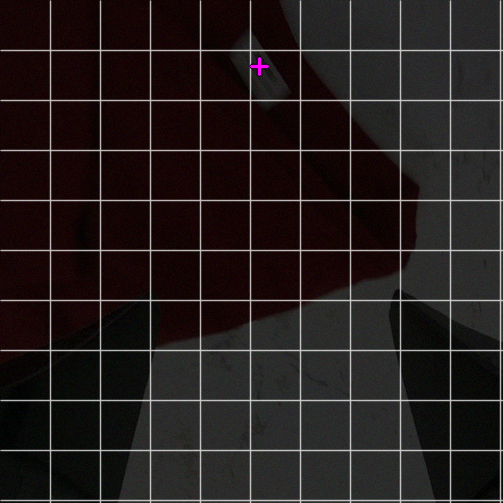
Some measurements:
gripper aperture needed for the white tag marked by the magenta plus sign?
about 1.4 cm
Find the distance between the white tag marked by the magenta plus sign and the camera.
about 17.9 cm
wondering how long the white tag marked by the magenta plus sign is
about 3.0 cm
